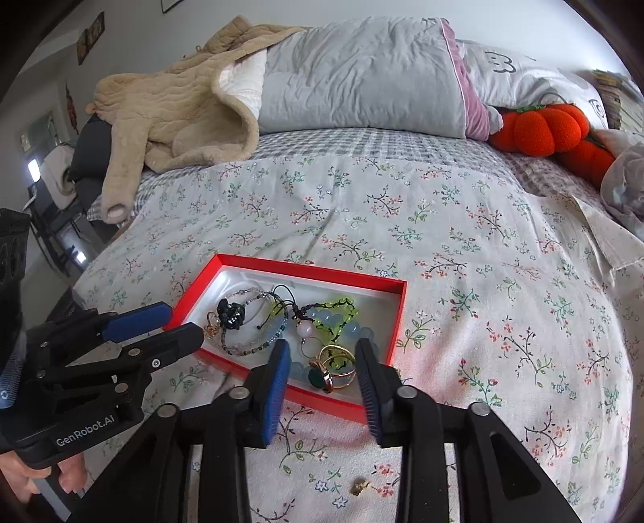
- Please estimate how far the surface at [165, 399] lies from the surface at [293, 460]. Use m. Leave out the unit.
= 0.137
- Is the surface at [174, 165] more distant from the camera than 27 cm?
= Yes.
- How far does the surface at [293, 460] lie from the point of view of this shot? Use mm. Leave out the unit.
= 141
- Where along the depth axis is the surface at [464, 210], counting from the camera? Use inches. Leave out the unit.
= 11.9
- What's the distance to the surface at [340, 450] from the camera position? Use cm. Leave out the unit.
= 14.2
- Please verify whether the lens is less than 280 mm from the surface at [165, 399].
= Yes.
